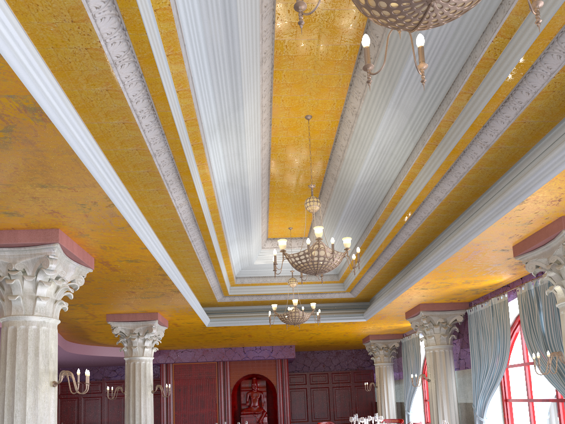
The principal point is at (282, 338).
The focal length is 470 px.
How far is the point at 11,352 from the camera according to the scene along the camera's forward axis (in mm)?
5043

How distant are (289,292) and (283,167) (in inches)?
169

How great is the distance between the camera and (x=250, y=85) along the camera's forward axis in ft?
15.9

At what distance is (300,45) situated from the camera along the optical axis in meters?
4.83

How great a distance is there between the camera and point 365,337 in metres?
15.1

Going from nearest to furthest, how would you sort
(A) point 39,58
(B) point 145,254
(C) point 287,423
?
(A) point 39,58
(B) point 145,254
(C) point 287,423

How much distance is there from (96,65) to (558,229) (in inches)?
192

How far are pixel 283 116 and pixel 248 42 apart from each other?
5.91ft

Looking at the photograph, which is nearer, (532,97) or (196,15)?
(196,15)

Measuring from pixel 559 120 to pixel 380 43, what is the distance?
1831mm

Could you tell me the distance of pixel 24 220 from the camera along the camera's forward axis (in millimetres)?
4703

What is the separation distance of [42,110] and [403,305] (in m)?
8.22

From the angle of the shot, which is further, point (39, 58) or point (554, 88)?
point (554, 88)

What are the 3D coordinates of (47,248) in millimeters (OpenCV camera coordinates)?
(-2492, -957, 5004)

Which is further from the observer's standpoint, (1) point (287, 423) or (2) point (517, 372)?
(1) point (287, 423)

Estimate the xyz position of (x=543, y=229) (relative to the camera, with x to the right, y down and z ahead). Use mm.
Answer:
(3078, -1292, 5568)

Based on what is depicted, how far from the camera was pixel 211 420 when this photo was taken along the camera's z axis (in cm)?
1643

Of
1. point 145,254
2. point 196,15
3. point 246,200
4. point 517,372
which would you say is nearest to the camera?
point 196,15

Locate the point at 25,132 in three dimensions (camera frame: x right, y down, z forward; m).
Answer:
(-1.76, -1.41, 3.23)

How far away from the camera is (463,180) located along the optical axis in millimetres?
5504

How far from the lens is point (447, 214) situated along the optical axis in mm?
6523

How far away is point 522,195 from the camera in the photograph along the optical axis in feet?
15.4

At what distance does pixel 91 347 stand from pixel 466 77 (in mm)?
12855
